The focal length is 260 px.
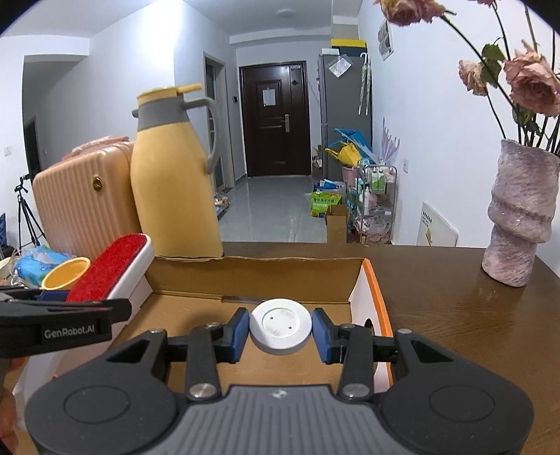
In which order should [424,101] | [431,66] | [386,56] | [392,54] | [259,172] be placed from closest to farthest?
[431,66] < [424,101] < [392,54] < [386,56] < [259,172]

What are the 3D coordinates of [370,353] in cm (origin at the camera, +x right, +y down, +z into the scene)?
(2.9, 3.2, 7.5)

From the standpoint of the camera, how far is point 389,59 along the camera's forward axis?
4.782 feet

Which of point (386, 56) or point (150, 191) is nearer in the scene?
point (150, 191)

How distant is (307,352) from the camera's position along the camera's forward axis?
0.267 metres

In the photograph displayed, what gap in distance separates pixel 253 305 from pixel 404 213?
1.556 metres

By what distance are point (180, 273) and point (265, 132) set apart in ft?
14.145

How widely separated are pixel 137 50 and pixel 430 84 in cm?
282.4

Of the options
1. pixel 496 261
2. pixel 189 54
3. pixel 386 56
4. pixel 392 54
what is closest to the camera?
pixel 496 261

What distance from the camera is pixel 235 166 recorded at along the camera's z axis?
3.981 m

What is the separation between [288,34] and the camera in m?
3.094

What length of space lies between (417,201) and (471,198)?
1.929 ft

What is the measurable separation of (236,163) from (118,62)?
8.300 feet

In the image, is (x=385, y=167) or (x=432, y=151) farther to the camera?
(x=385, y=167)

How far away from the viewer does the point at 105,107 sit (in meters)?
2.193

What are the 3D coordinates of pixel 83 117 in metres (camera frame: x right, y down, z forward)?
(-2.511, -1.728, 2.252)

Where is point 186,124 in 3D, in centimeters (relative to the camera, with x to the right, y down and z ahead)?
(-14.7, -20.1, 35.5)

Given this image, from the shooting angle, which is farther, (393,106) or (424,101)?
(393,106)

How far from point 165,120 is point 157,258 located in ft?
0.691

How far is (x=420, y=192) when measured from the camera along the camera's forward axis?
4.255 ft

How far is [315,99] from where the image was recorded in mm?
3720

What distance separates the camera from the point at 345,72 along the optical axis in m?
2.199

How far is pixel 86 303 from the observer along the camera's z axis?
124mm
